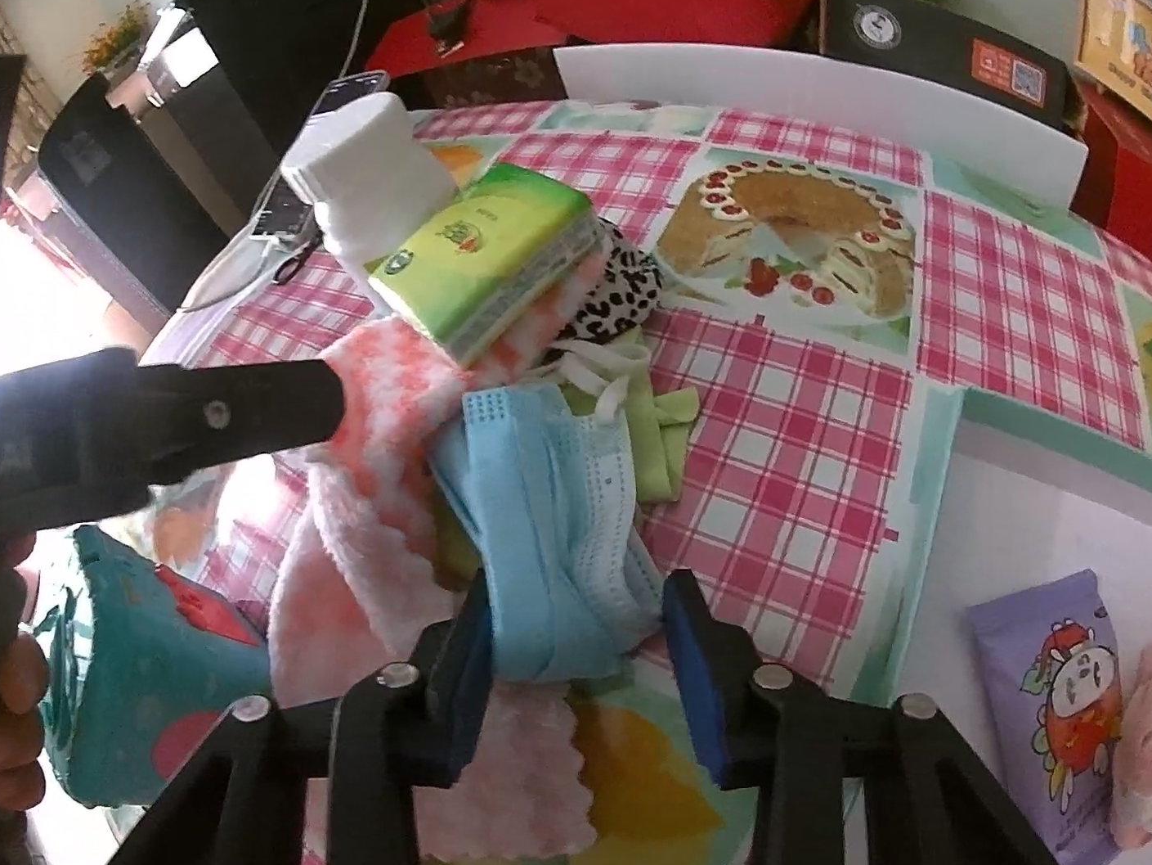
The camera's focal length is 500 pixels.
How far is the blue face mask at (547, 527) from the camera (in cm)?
12.4
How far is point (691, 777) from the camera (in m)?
0.108
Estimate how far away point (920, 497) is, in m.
0.127
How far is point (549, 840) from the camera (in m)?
0.103
